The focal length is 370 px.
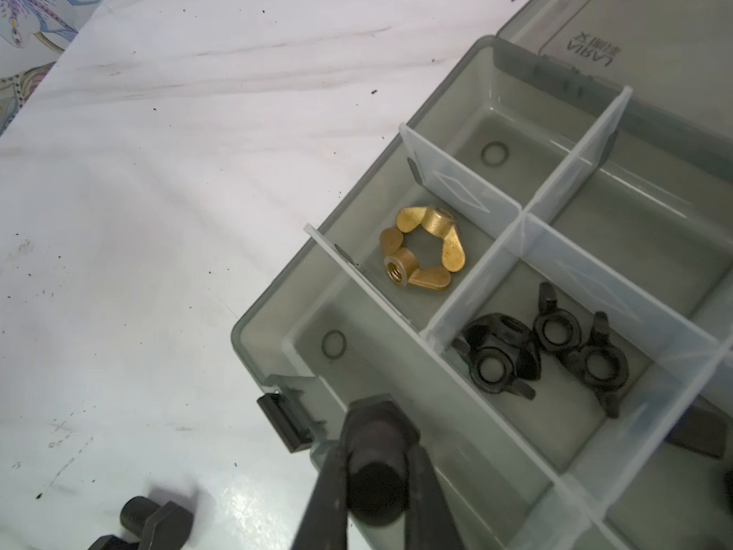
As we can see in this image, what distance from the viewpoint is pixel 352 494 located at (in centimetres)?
8.5

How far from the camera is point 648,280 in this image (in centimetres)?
17.2

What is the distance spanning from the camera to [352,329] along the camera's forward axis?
8.54 inches

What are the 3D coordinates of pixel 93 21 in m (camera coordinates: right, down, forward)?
(-0.335, -0.291, 0.452)

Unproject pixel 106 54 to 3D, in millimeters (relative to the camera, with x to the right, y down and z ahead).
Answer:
(-291, -231, 413)

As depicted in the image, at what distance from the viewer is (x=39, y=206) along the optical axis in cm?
36.9

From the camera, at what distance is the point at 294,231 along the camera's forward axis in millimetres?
254

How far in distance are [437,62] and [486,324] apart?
18.0 cm

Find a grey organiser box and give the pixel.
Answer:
[259,344]

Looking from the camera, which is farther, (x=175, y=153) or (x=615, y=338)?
(x=175, y=153)

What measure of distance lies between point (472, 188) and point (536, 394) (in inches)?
3.78

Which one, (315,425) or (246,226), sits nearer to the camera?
(315,425)

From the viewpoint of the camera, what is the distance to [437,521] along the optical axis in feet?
0.233

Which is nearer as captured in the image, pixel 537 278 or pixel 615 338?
pixel 615 338

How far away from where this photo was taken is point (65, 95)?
419mm

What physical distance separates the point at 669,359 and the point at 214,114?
34.9cm

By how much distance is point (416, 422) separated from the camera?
189 mm

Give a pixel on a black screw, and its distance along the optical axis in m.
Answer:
[374, 483], 0.085 m

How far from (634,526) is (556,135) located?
0.179 meters
